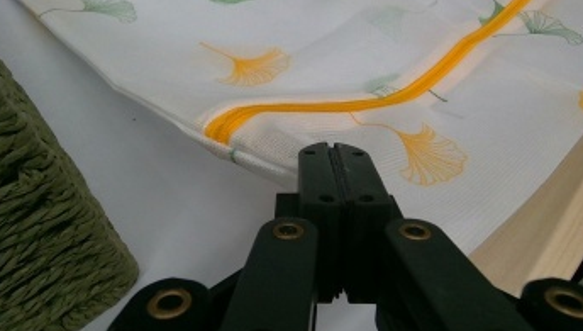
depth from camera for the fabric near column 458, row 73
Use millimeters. Maybe 235 millimeters.
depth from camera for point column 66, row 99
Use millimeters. Maybe 207 millimeters.
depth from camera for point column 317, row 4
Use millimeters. Maybe 270 millimeters.
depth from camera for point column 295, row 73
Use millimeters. Maybe 224 millimeters.
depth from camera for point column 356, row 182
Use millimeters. Maybe 92 millimeters.
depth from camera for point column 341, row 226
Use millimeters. Maybe 86 millimeters.
